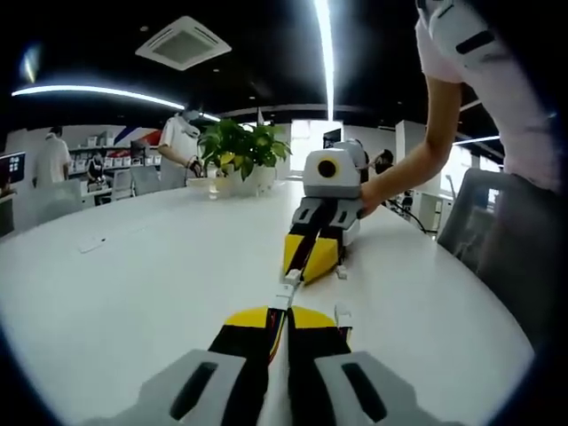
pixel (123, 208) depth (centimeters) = 50.3
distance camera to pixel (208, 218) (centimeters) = 39.8
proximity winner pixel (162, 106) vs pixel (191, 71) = pixel (191, 71)
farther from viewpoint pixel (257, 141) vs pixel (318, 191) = pixel (257, 141)
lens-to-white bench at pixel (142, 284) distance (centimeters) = 14.2
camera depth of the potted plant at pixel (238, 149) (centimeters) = 63.3
